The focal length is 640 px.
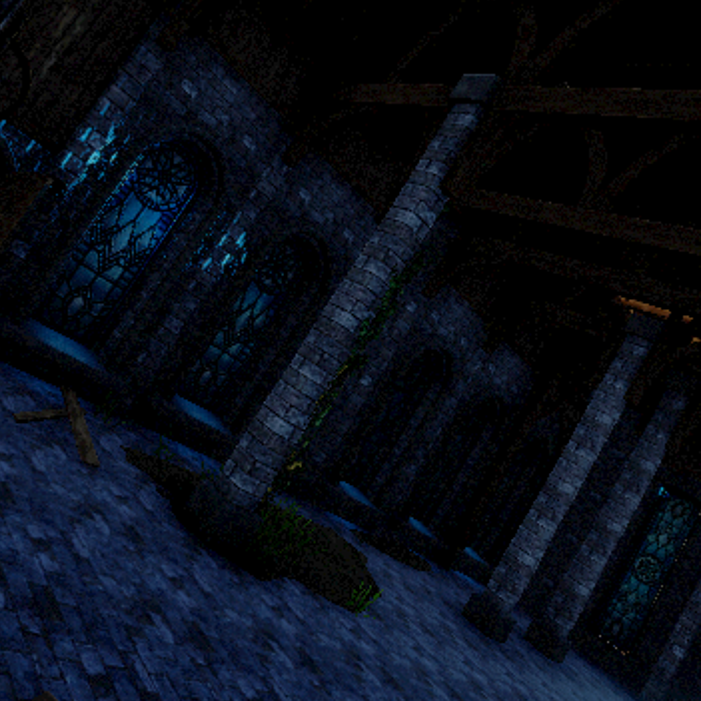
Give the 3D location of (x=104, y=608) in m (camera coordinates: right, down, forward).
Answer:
(-1.90, 1.93, 5.03)

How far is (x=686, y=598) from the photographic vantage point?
19361 mm

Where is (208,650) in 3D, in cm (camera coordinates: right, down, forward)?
(-120, 241, 554)

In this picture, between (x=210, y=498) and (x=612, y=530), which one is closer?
(x=210, y=498)

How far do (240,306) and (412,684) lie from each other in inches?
269

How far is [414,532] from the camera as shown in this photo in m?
17.0

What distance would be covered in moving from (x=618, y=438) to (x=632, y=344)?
8.35m

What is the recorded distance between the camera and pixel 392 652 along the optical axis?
874cm

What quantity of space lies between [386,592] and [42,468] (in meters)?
6.81

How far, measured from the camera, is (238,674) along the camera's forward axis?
5514 mm

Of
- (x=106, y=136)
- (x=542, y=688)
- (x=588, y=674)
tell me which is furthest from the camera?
(x=588, y=674)

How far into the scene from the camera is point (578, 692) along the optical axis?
14317mm

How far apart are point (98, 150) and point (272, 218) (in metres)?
3.46

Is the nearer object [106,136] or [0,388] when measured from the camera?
[0,388]

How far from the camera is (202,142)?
32.8ft

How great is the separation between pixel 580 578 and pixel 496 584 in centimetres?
320

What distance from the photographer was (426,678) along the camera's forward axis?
28.4ft

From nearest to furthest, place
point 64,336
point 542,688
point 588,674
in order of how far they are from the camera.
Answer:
point 64,336 < point 542,688 < point 588,674

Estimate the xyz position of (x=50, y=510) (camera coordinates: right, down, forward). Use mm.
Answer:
(-2788, 1444, 5909)

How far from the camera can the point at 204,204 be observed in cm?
1049

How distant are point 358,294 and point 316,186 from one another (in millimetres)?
4370

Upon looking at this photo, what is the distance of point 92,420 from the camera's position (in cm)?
958

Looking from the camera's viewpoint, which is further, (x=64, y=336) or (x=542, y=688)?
(x=542, y=688)
